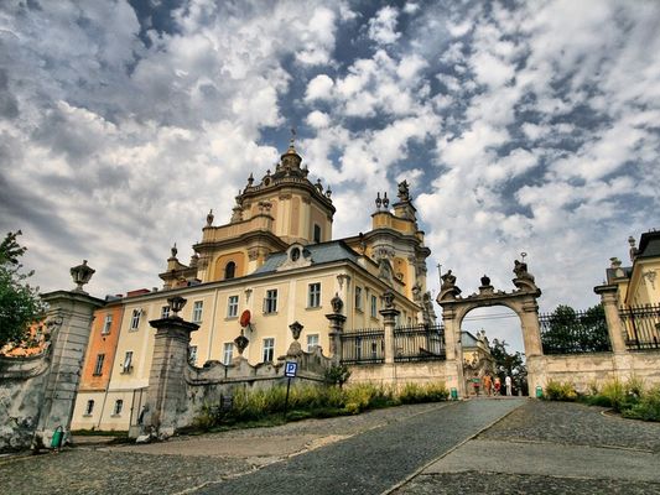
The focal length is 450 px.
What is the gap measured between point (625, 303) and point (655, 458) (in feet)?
152

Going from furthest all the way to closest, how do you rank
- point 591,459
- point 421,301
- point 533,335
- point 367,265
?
1. point 421,301
2. point 367,265
3. point 533,335
4. point 591,459

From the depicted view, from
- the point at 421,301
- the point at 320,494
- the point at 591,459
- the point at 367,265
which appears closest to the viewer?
the point at 320,494

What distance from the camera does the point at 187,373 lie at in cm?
1500

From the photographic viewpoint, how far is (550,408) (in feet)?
47.0

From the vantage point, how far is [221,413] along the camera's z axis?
1498 centimetres

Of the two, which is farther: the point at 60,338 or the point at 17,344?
the point at 17,344

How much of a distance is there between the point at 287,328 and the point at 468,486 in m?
24.1

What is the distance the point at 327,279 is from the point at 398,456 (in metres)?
21.5

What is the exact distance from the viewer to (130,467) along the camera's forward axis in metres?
8.56

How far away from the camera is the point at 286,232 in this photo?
42.0 meters

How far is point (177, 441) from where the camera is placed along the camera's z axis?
42.0 feet

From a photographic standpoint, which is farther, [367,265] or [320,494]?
[367,265]

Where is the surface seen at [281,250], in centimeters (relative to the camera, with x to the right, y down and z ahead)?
(-437, 29, 4091)

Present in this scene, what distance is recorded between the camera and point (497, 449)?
25.6ft

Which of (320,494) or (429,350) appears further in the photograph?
(429,350)

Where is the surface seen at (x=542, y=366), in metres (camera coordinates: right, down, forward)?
(9.11, 5.11, 18.93)

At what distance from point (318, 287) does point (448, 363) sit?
1103 centimetres

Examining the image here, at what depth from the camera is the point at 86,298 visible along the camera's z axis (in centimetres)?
1331

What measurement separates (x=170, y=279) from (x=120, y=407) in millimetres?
17672

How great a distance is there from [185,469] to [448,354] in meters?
15.3

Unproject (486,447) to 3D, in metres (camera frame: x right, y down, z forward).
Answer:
(2.84, 3.63, 8.07)

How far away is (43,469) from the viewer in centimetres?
892
